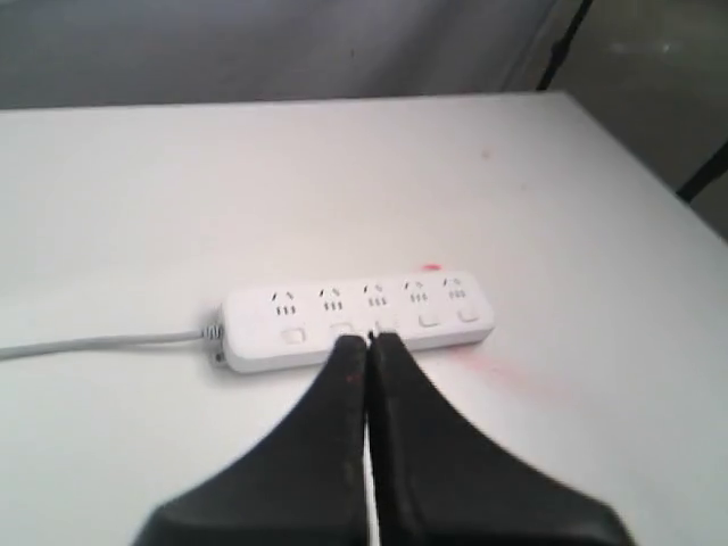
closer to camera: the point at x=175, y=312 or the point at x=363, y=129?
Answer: point at x=175, y=312
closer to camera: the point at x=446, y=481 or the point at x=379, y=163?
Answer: point at x=446, y=481
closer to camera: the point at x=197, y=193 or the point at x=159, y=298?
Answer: point at x=159, y=298
